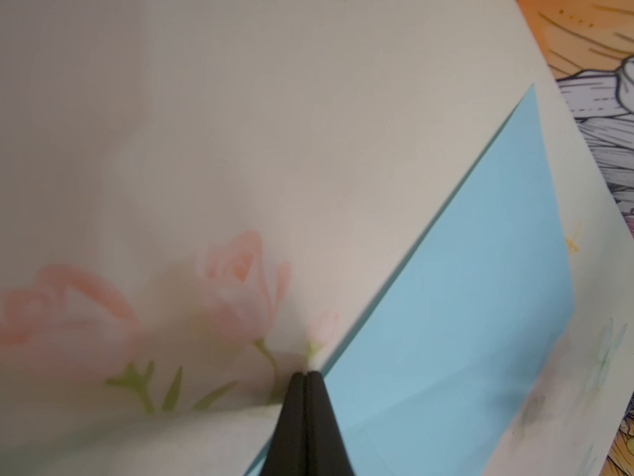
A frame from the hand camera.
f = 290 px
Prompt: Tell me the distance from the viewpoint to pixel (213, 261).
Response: 7.3 cm

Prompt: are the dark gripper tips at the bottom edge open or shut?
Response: They look shut, with the tips together.

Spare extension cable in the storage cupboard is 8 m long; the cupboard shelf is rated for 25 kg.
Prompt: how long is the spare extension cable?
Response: The spare extension cable is 8 m long.

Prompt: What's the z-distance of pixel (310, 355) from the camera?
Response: 9.9 cm

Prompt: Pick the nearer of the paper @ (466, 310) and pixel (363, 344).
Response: Pixel (363, 344)

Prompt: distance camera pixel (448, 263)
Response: 13.2 cm

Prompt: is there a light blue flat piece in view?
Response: Yes, there is.

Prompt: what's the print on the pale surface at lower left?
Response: It has soft pink flowers with green stems and leaves.

